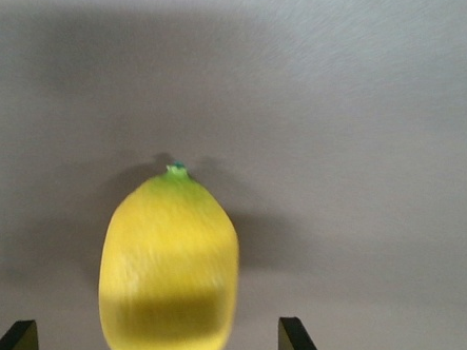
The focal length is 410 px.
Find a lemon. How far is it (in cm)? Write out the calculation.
Pixel: (168, 274)
Edge pixels: (101, 263), (237, 274)
Span in pixels = sqrt((237 - 101)^2 + (274 - 263)^2) = 136 px
True span: about 5.5 cm
Depth = focal length * true span / span in pixels = 410 * 5.5 / 136 = 16.6 cm
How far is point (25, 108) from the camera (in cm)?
19.1
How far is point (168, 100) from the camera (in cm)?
18.5
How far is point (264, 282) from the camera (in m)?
0.21
